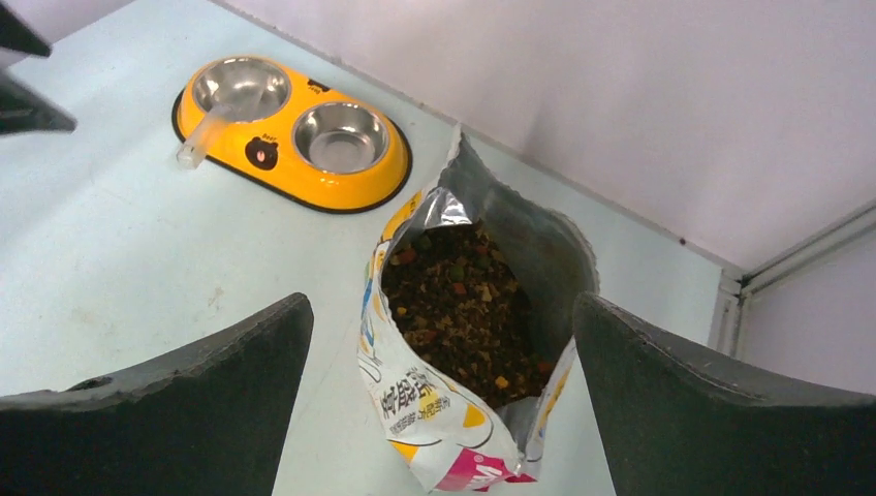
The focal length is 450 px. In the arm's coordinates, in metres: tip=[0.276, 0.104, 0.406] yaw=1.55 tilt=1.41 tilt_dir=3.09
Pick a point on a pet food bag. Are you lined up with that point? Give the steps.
Pet food bag: at (469, 444)
Going straight down, the gripper lands at: (395, 421)
Error right in the image: about 0.048 m
Error up in the image: about -0.024 m
Image right, in the arm's axes = (cos(yaw), sin(yaw)) = (cos(1.55), sin(1.55)) = (0.021, 1.000)
Image up, in the arm's axes = (-sin(yaw), cos(yaw)) = (-1.000, 0.021)
Move = error right * image right + error up * image up = 0.048 * (0.021, 1.000) + (-0.024) * (-1.000, 0.021) = (0.025, 0.047) m
Goal = tip + move = (0.276, 0.104) + (0.025, 0.047) = (0.301, 0.151) m
Length of the move = sqrt(0.025^2 + 0.047^2) = 0.053 m
Lined up (within 0.02 m)? 0.053 >= 0.02, so no
